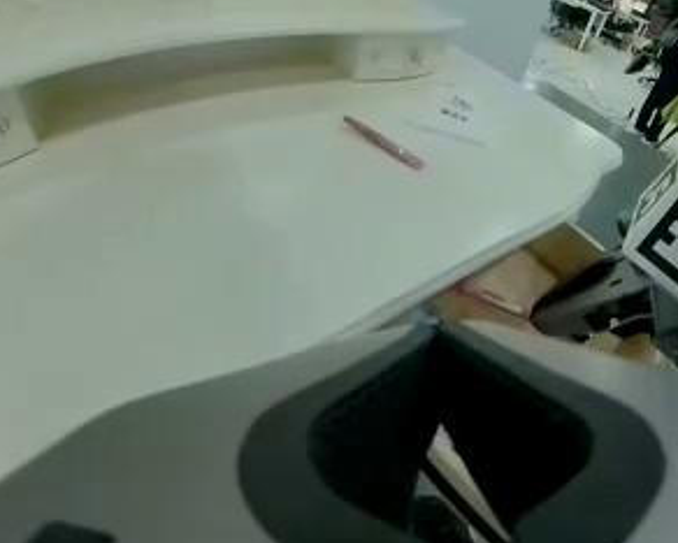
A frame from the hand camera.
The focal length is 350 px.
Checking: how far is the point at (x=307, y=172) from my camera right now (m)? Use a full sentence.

The camera sees the point at (x=307, y=172) at a depth of 0.325 m.

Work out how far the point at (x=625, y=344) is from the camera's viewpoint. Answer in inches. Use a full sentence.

The point at (x=625, y=344) appears at a camera distance of 14.1 in.

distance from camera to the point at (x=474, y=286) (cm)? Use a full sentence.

Relative to the camera, the point at (x=474, y=286) sits at a depth of 42.2 cm.

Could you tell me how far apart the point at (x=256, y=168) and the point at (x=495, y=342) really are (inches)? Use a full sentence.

Between the point at (x=256, y=168) and the point at (x=495, y=342), the distance is 11.2 in.

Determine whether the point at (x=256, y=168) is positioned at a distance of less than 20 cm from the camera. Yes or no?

no

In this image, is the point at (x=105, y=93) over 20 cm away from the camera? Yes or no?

yes

